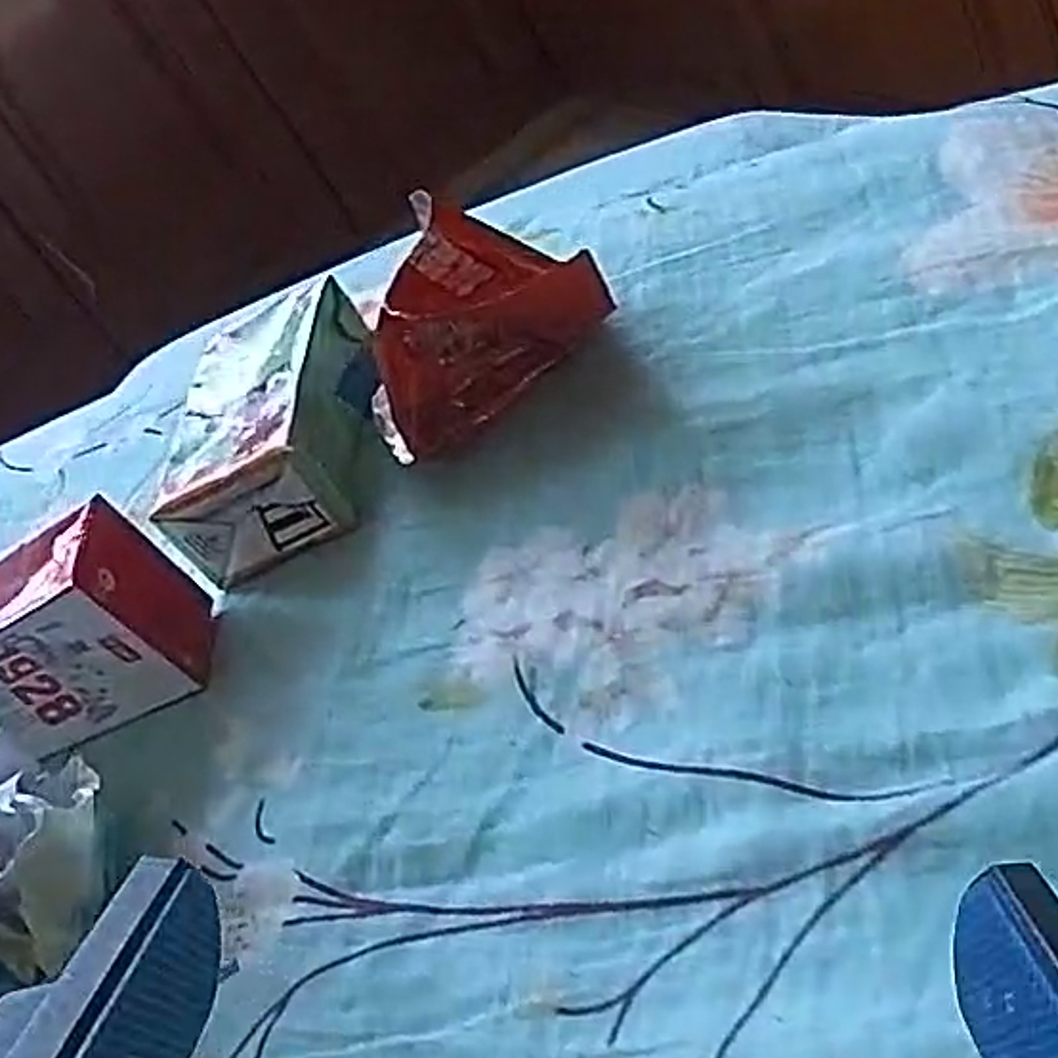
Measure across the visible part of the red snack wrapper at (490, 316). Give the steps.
Physical size ≈ 5.7 cm
Edges: (442, 453), (518, 241)
Size in the image = √((518 − 442)² + (453 − 241)²) = 225 px
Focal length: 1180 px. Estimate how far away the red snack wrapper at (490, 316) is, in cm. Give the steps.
Depth = focal length × physical size / size in the image = 1180 × 5.7 / 225 = 29.9 cm
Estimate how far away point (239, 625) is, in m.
0.29
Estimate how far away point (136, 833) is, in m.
0.26
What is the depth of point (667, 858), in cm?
18.9
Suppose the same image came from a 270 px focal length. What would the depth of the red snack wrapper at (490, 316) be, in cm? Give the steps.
Depth = focal length × physical size / size in the image = 270 × 5.7 / 225 = 6.8 cm
